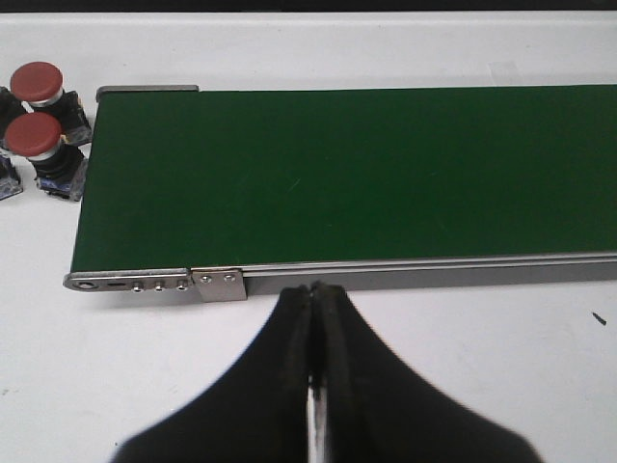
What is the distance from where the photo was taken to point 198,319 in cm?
36.6

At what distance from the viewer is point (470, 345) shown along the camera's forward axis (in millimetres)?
369

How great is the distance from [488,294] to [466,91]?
0.168 m

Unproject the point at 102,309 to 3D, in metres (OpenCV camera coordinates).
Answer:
(-0.158, 0.076, 0.365)

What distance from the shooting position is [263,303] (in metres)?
0.375

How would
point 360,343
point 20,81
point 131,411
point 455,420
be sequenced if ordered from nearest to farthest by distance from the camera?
point 455,420 → point 360,343 → point 131,411 → point 20,81

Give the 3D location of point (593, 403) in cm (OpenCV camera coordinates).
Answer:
(21.1, 14.3, 35.3)

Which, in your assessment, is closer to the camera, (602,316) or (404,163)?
(404,163)

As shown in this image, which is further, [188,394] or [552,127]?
[552,127]

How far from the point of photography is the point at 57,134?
1.136 feet

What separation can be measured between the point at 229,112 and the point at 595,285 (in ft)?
1.085

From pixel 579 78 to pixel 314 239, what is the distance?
0.363 metres

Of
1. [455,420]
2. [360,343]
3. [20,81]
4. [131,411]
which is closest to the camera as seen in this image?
[455,420]

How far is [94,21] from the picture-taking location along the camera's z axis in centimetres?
49.4

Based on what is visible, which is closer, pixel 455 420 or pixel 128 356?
pixel 455 420

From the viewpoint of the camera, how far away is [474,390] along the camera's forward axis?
354mm

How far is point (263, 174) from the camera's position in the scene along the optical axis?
34.8cm

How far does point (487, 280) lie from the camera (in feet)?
1.293

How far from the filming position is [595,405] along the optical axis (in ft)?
1.156

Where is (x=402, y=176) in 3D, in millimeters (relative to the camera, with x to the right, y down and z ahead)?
(70, -26, 353)

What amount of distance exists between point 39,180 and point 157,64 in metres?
0.167

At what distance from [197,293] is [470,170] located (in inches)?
9.14

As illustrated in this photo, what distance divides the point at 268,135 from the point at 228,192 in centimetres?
5.7
